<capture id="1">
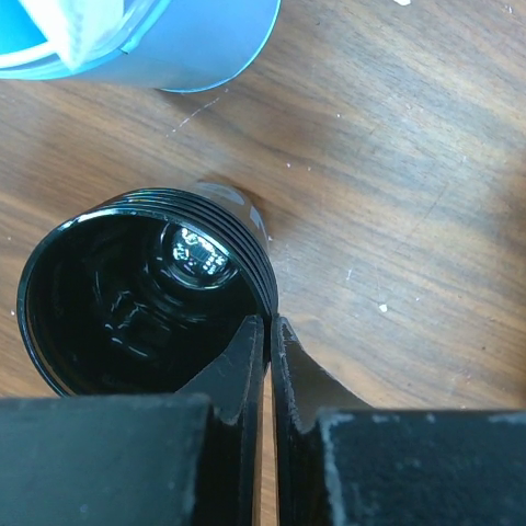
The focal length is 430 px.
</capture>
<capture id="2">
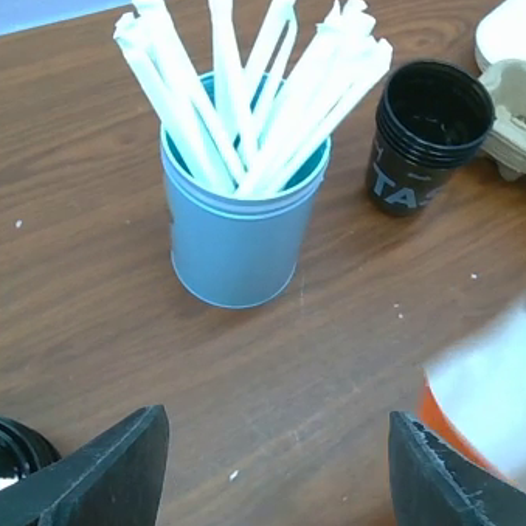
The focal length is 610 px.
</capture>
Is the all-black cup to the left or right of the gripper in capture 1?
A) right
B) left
B) left
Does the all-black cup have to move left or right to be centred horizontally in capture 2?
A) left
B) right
A) left
